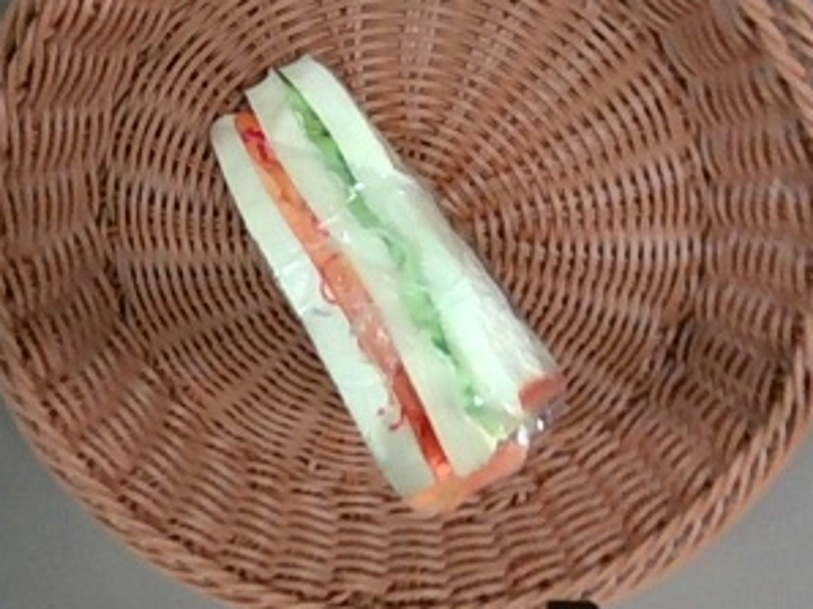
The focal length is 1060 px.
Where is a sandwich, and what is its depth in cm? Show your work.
Location: (383, 285)
Edge pixels: (304, 326), (455, 233)
Apparent size = sqrt((455 - 304)**2 + (326 - 233)**2) = 177 px
Physical size ~ 5.3 cm
Depth = focal length * physical size / apparent size = 1060 * 5.3 / 177 = 31.7 cm
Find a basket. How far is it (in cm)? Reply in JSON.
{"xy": [694, 17], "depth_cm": 32.8}
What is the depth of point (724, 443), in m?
0.36
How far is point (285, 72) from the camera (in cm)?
34.9
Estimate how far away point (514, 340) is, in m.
0.30
